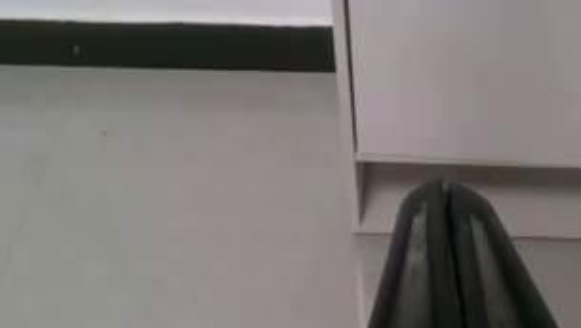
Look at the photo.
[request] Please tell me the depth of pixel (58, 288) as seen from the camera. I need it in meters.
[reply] 0.75 m
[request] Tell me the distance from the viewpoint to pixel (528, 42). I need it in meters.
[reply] 0.50 m
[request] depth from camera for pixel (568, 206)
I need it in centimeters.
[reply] 72 cm
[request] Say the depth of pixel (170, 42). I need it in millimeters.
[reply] 916 mm
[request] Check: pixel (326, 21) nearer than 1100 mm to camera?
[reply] yes
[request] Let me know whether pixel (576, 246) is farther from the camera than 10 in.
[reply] yes
